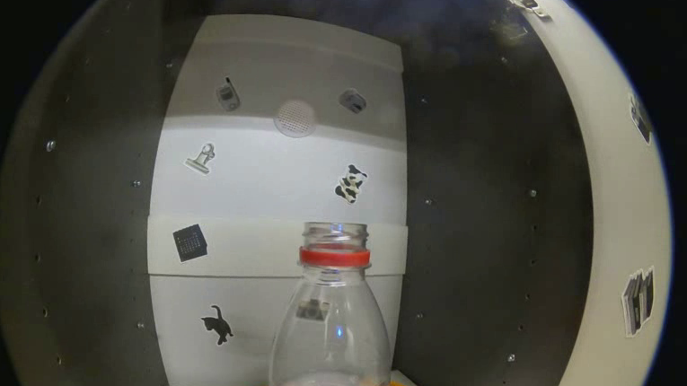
Question: Say the depth of the surface at (236, 358).
[A] 199.7 centimeters
[B] 26.0 centimeters
[C] 51.3 centimeters
[D] 101.2 centimeters
Answer: [B]

Question: is the surface at (475, 199) nearer to camera compared to the surface at (541, 274)
[A] Yes
[B] No
Answer: [B]

Question: Find the distance between the surface at (109, 367) and the surface at (236, 358).
[A] 57.8 centimeters
[B] 30.9 centimeters
[C] 16.5 centimeters
[D] 8.8 centimeters
Answer: [C]

Question: Distance from the surface at (541, 274) to the surface at (312, 113)?
[A] 21.5 centimeters
[B] 32.6 centimeters
Answer: [B]

Question: How far away from the viewer does the surface at (312, 113) sit?
[A] 66.2 centimeters
[B] 19.6 centimeters
[C] 36.0 centimeters
Answer: [C]

